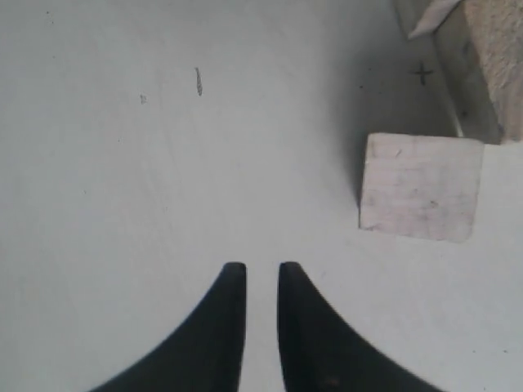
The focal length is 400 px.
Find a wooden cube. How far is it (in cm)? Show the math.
Location: (420, 189)
Opposite edges: (415, 236), (426, 137)
Size in pixels = √((426 − 415)² + (236 − 137)²) = 100 px
Physical size ≈ 3.8 cm
Depth = focal length × physical size ÷ size in pixels = 400 × 3.8 ÷ 100 = 15.2 cm
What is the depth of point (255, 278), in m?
0.21
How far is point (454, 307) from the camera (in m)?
0.19
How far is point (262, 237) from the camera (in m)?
0.21
